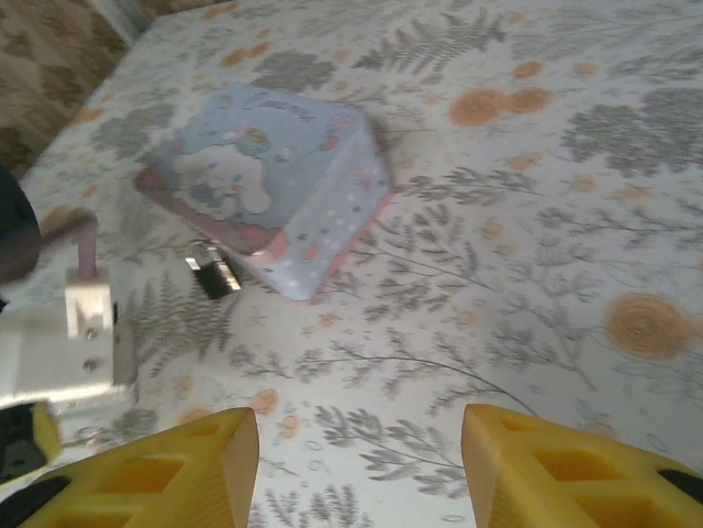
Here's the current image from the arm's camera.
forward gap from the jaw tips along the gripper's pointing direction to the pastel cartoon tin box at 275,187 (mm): 212
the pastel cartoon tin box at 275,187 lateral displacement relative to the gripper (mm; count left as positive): +53
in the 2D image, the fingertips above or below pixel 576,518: above
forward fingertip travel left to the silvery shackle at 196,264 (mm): 240
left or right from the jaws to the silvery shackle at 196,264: left
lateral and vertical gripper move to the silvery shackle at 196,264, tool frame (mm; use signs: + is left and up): (+125, -73)
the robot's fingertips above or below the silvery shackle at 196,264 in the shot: below
